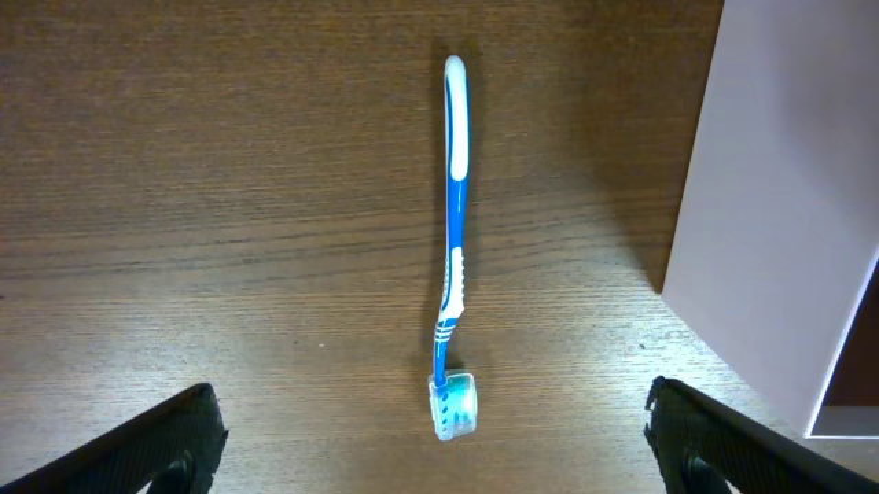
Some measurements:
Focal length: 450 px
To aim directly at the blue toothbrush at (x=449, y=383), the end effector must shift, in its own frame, down.
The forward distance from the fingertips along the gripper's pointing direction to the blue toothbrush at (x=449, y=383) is 10.7 cm.
